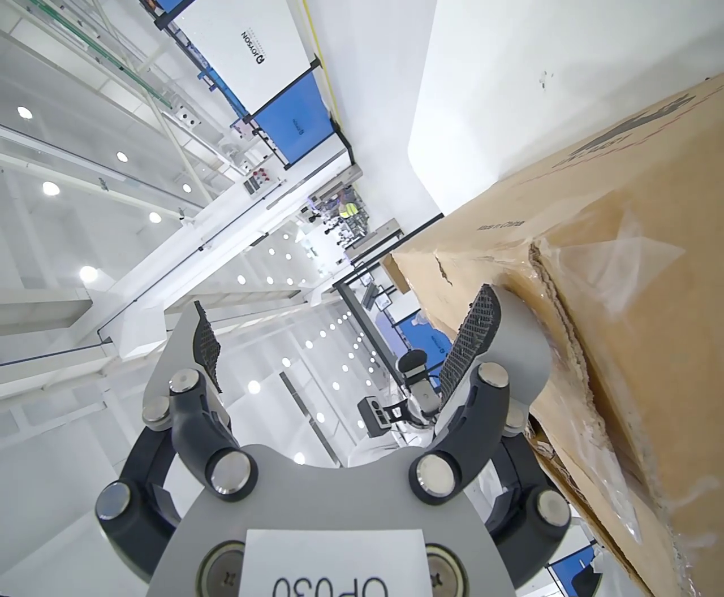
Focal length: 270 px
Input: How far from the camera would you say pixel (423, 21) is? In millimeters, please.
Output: 1194
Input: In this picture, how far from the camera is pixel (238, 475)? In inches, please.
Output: 2.5
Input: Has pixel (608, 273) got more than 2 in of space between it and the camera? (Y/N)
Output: Y.
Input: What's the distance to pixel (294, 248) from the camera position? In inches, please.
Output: 263.0
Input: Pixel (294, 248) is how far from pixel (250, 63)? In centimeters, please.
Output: 420.9
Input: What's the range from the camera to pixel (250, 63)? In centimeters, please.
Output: 271.9
